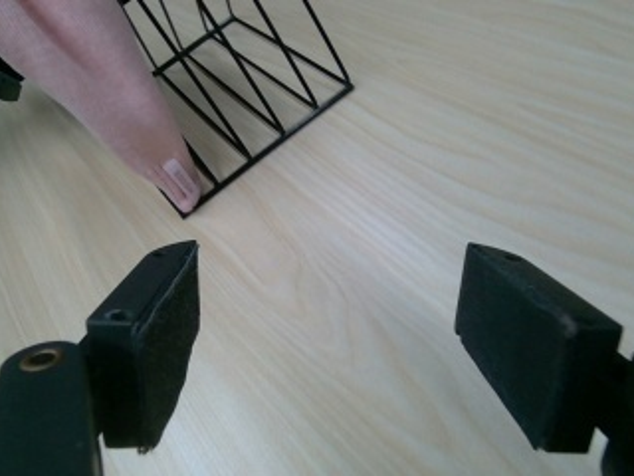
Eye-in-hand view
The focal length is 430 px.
the surface at 442,233 camera range	24.7cm
d_depth(the surface at 113,268, the surface at 413,417)	9.3cm
the surface at 442,233 to the surface at 230,219 dist	13.7cm
the surface at 246,266 to the surface at 413,417 straight line	12.8cm
the surface at 230,219 distance from viewpoint	29.1cm
